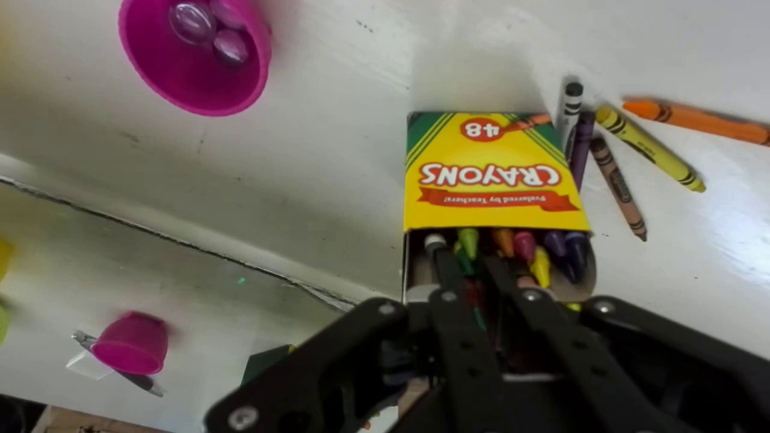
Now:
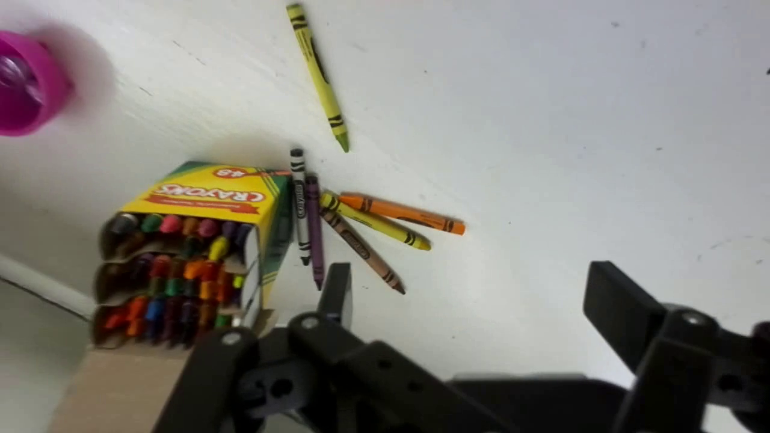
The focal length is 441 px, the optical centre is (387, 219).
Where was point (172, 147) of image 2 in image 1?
[395, 96]
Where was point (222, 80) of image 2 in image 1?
out of view
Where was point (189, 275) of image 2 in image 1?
hidden
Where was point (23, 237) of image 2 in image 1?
[214, 207]
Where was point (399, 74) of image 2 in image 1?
out of view
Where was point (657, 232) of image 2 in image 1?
out of view
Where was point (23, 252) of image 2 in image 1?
[215, 221]
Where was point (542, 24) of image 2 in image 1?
out of view
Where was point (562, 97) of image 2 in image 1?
out of view
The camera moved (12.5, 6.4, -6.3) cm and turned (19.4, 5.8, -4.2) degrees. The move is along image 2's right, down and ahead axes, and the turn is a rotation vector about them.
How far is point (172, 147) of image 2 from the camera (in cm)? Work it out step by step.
Match in image 1: (395, 96)
Lens distortion: small
With the camera's turn undone = (395, 96) rotated by (-19.4, -5.8, 4.2) degrees = (354, 248)
Parallax in x = 354 - 172 = 182 px
Pixels from centre = 354 - 387 = -33 px
Depth = (focal length · move right - pixels from centre · move ahead) / parallax = (441 · 12.5 - (-33) · (-6.3)) / 182 = (5512.5 - 207.9) / 182 = 5304.6 / 182 = 29.1 cm
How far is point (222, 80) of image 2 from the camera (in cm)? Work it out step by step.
Match in image 1: out of view, so can't triangulate
Estimated depth ≈ 27.6 cm
